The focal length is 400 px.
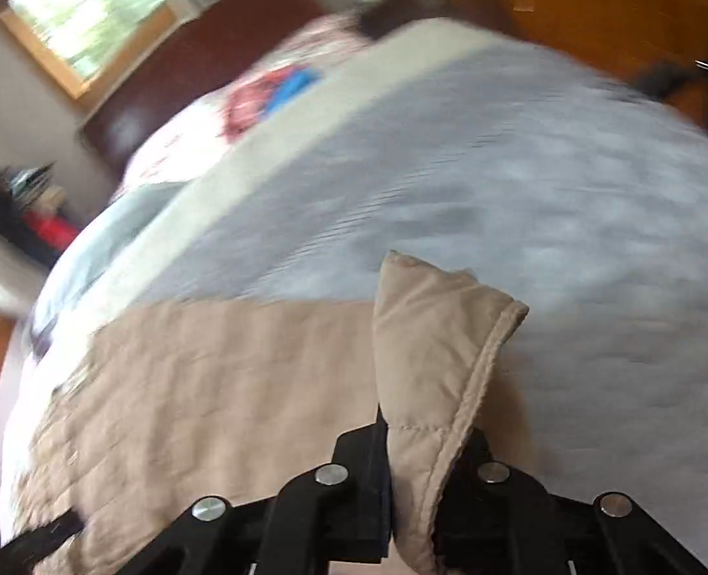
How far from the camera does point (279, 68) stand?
1382 mm

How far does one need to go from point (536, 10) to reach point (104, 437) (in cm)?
201.2

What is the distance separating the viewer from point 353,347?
0.229m

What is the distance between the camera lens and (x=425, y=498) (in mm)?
72

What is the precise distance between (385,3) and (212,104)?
1149 mm

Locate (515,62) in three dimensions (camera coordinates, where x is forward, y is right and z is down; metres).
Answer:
(0.317, 0.147, -0.218)

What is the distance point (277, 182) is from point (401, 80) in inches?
7.11

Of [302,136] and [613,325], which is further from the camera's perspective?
[302,136]

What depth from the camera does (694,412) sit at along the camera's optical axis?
121mm

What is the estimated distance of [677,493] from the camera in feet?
0.346

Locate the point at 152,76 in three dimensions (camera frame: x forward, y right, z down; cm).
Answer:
(205.0, -132.3, -131.6)

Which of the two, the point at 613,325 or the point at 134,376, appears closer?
the point at 613,325

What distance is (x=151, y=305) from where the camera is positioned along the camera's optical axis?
410 mm

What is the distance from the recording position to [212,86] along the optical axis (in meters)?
2.194

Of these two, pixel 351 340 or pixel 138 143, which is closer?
pixel 351 340

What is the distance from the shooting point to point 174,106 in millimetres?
2208

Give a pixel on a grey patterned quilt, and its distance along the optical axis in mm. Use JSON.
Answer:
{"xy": [636, 255], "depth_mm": 173}

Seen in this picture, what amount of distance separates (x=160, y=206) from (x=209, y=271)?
698 mm
